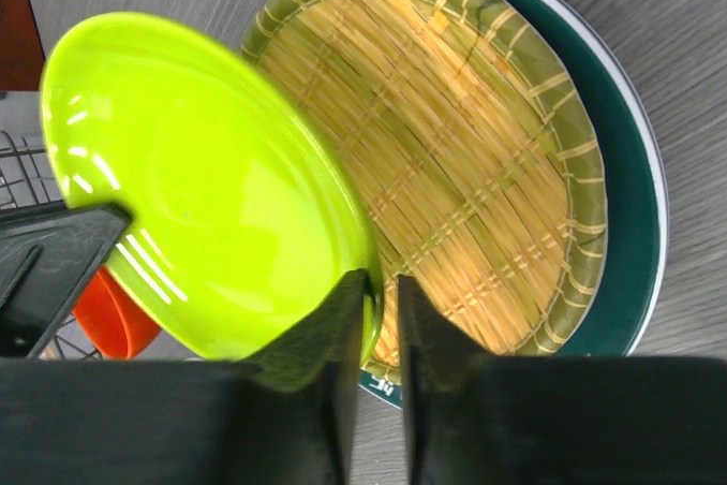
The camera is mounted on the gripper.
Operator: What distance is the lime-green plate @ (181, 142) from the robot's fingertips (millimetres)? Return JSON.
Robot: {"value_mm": 89}
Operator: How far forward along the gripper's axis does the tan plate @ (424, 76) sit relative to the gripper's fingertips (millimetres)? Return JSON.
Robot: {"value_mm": 65}
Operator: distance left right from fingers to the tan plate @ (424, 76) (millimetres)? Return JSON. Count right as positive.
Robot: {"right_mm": 16}
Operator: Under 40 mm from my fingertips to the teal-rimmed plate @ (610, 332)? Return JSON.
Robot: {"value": false}
